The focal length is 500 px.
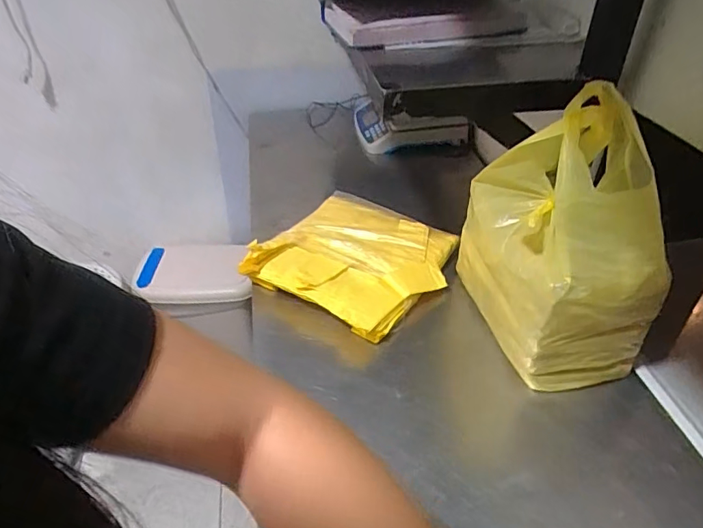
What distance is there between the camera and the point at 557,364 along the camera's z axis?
0.58 m

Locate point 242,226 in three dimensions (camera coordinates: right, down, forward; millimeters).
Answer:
(-328, -114, 1499)

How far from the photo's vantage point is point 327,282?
0.71m

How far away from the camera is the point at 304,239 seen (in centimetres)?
79.5

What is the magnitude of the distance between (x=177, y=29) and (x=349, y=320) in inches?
39.45

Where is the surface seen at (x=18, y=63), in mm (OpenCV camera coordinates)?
(-776, -465, 1162)

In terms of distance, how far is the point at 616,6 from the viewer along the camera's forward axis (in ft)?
1.78

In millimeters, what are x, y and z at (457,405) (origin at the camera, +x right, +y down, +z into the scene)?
(125, 168, 592)

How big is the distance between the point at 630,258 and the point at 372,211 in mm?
434

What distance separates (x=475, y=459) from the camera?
543 millimetres

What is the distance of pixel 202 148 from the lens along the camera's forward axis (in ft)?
4.89

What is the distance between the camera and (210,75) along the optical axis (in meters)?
1.31

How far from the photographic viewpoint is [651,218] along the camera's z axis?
1.549 ft

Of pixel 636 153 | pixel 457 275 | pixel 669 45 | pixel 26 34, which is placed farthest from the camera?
pixel 26 34

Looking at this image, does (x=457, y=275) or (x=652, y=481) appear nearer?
(x=652, y=481)

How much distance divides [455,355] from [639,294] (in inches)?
8.83

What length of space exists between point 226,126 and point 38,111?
0.45 meters

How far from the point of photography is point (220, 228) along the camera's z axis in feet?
5.15

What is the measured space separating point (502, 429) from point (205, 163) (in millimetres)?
1228

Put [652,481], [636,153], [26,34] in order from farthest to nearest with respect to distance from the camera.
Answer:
[26,34] > [652,481] > [636,153]

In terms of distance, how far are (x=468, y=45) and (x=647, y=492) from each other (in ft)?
1.95

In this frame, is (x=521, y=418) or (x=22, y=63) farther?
(x=22, y=63)

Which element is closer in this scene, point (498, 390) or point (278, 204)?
point (498, 390)
